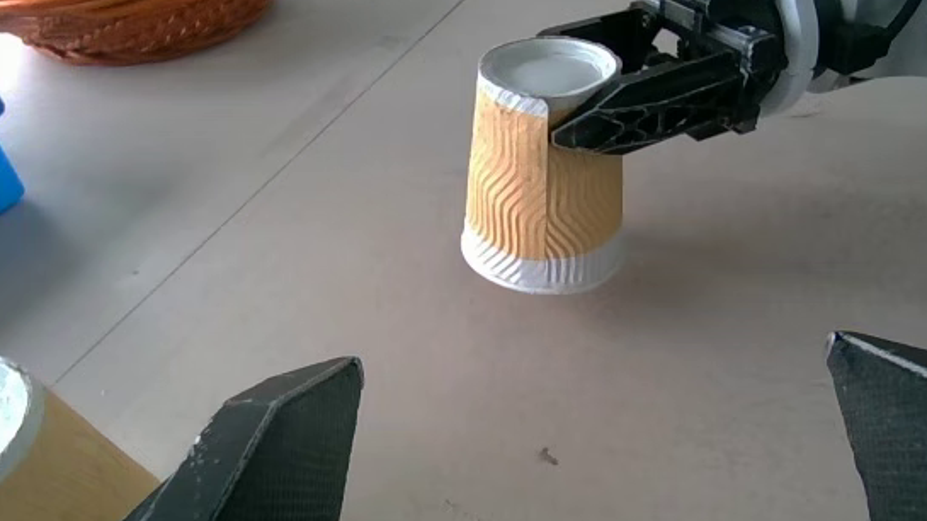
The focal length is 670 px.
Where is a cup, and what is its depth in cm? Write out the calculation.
Location: (543, 203)
Opposite edges: (542, 38), (542, 291)
Span in pixels = 291 - 38 = 253 px
Actual span ~ 10.5 cm
Depth = focal length * actual span / span in pixels = 670 * 10.5 / 253 = 27.8 cm
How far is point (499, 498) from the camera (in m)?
0.244
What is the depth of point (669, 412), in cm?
26.6
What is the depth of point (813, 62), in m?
0.262
